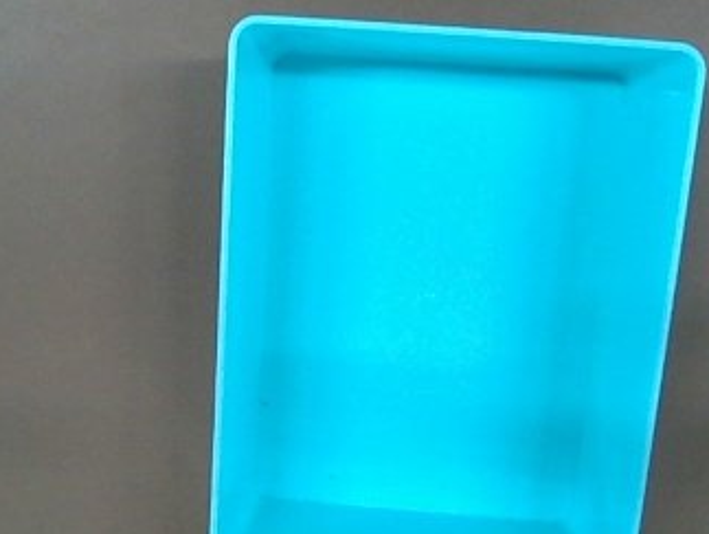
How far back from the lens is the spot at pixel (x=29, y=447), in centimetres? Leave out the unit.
58.3
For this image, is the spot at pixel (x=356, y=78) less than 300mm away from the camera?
no
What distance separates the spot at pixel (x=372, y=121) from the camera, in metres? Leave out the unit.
0.537
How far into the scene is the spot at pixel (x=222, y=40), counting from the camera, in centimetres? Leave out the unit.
53.4
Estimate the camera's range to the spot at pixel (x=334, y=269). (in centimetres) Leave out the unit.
55.2
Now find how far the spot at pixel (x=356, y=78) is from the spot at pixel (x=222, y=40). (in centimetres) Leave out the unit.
8.7
